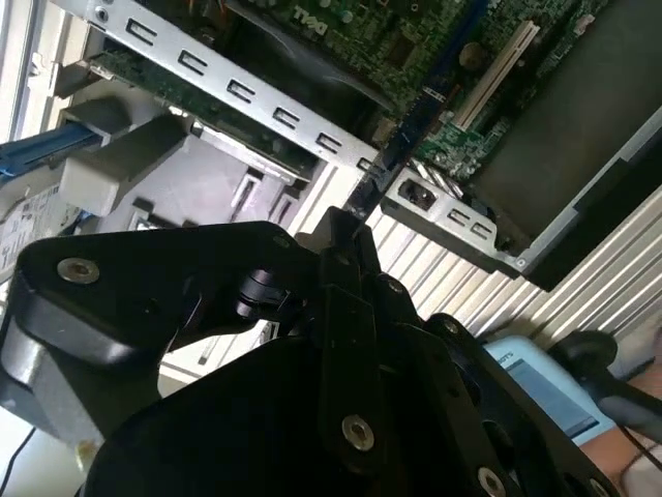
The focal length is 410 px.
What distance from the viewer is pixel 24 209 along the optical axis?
26.7 centimetres

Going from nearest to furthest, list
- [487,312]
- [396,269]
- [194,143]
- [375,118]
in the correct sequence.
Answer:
[375,118] → [194,143] → [396,269] → [487,312]

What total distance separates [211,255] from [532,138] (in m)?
0.296

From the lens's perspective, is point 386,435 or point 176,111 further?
point 176,111

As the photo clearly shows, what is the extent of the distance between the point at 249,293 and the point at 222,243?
0.55 inches

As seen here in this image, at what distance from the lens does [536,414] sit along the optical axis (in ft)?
0.295

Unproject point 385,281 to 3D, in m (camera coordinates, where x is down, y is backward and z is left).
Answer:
(0.010, -0.125, -0.017)

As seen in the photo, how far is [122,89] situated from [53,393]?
0.327m

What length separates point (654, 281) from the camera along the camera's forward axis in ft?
1.417

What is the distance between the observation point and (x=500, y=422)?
0.305 feet

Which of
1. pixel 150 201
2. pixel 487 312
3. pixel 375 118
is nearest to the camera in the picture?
pixel 375 118

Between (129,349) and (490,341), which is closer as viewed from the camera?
(129,349)

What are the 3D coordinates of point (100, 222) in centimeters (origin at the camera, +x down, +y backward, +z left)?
(-2.4, -38.2, 21.6)

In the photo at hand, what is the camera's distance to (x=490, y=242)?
212 millimetres

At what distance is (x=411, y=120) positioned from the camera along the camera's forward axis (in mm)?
138

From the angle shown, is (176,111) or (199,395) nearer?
(199,395)

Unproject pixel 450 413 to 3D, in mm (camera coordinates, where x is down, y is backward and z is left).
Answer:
(29, -72, -21)

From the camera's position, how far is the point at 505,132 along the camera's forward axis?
0.345 metres

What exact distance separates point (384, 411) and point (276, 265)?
47 millimetres

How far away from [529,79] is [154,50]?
28.0 cm

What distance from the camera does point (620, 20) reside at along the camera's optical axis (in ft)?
0.913

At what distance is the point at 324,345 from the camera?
0.253ft

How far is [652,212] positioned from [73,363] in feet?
1.584
